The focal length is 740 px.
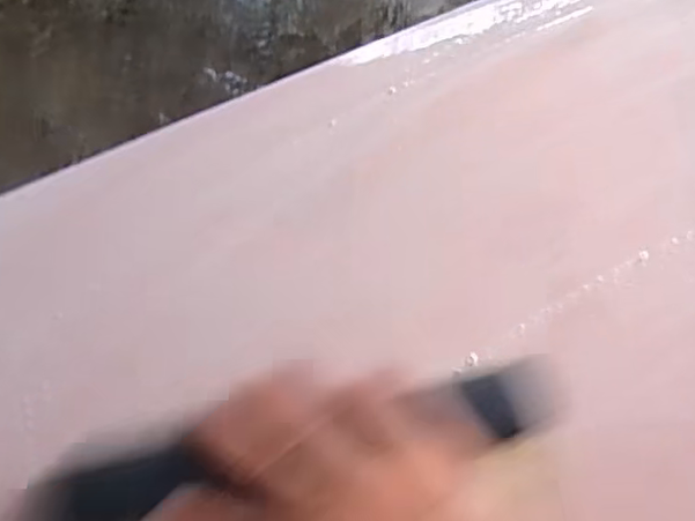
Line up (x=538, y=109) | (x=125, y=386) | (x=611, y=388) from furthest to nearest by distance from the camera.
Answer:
(x=538, y=109)
(x=125, y=386)
(x=611, y=388)

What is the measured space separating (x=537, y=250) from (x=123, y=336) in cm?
22.9

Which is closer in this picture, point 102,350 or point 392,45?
point 102,350

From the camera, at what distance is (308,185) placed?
0.448 m

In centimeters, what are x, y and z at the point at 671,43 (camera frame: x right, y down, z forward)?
(21.7, -14.5, 46.1)

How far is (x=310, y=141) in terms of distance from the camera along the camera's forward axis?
46.1cm

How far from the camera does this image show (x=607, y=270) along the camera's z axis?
394 mm

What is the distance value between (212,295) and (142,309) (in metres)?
0.037

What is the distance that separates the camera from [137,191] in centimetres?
45.2

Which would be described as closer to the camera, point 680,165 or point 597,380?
point 597,380

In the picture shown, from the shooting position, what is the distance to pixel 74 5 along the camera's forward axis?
115.9 cm

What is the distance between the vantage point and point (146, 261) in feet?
1.423

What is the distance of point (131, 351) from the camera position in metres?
0.412

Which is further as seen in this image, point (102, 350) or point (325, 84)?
point (325, 84)

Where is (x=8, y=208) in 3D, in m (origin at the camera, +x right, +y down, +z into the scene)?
(-0.197, -0.033, 0.467)

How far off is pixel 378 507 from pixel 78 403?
0.575 feet

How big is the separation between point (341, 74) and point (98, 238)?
0.178m

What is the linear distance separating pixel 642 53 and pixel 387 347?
25.9cm

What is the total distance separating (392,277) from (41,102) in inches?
32.09

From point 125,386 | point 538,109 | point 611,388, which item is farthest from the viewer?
point 538,109

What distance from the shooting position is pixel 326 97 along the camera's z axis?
0.474 meters

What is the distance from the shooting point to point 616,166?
42.2cm

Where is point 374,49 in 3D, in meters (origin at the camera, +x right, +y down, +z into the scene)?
(0.018, -0.143, 0.489)
